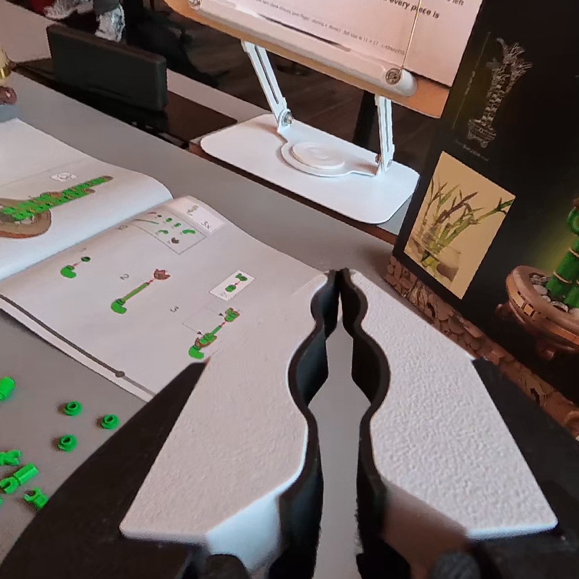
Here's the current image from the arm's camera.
**Question:** Which of these is closer to the viewer: the point at <475, 31> or the point at <480, 373>?
**Answer:** The point at <480, 373>.

**Question:** Could you estimate how far the point at <160, 97> is from the camera? (Unit: cm) A rough figure will do.
**Answer:** 56 centimetres.

**Question:** How far away does the point at <120, 270> sit from the point where this was shot? (Unit: cm) A rough figure will do.
**Answer:** 34 centimetres.

